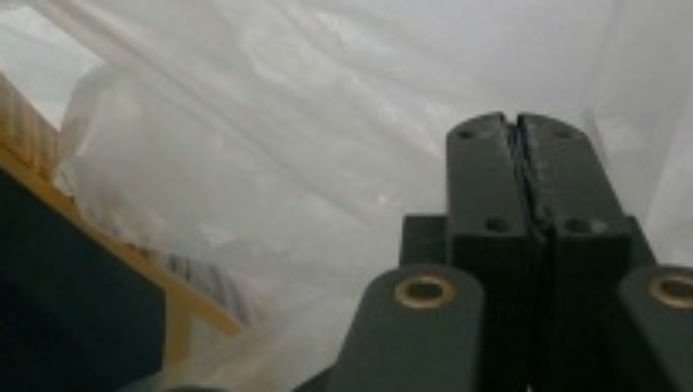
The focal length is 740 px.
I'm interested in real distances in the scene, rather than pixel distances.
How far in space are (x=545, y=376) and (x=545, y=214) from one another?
18 millimetres

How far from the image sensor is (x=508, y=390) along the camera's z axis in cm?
8.1

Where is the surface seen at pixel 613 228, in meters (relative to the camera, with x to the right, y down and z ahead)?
(0.029, 0.004, 0.076)

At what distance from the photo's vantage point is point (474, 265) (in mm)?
80

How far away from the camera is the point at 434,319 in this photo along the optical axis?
6.9 centimetres

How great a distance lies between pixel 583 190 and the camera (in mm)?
85

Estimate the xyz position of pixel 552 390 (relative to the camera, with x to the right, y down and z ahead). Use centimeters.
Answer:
(2.3, 2.1, 7.9)

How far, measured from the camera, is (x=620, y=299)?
0.225 feet

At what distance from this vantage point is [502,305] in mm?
80

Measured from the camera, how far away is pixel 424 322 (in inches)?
2.70

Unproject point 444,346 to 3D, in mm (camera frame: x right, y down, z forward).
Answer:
(9, 13, 65)

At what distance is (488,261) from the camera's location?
79 mm

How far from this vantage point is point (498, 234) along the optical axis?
0.257 feet
